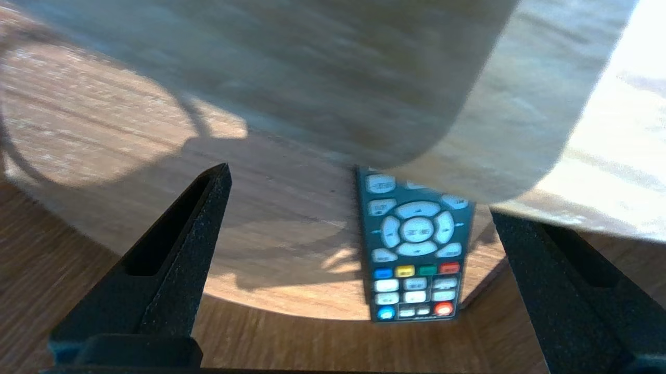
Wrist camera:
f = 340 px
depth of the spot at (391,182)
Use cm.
13.3
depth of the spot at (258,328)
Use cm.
19.7
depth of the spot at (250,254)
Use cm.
18.2
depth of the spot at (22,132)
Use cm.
14.7
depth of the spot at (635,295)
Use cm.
7.4
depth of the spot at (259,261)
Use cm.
18.5
